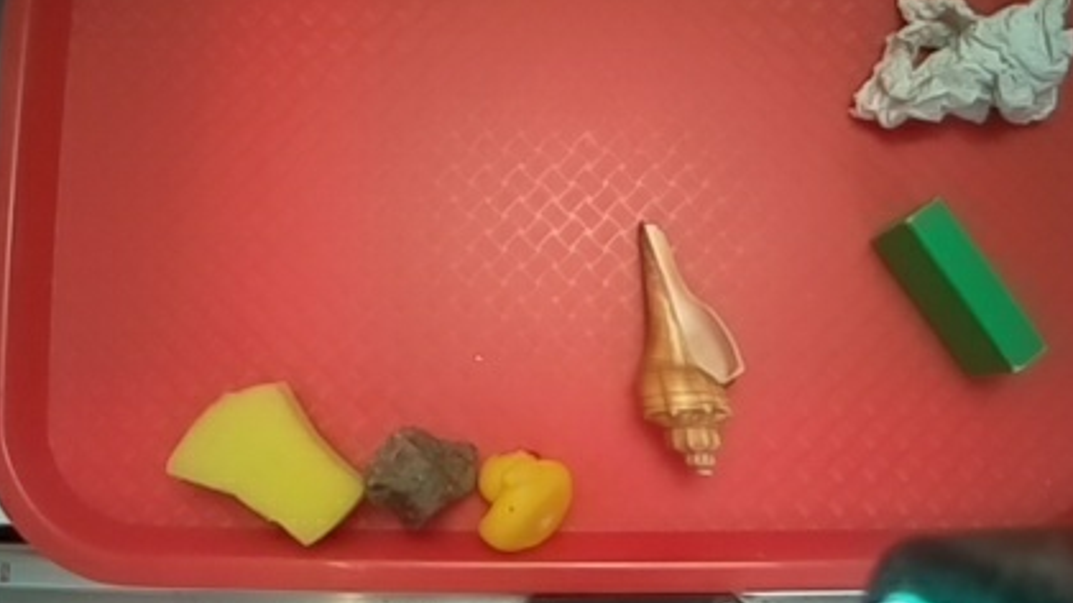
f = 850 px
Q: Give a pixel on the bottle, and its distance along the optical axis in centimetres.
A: Not found
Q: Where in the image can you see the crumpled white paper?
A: (972, 52)
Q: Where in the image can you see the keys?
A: Not in view
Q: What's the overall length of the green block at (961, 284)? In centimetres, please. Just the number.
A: 5.9
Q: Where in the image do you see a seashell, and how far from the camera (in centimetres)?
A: (680, 356), 26.4 cm
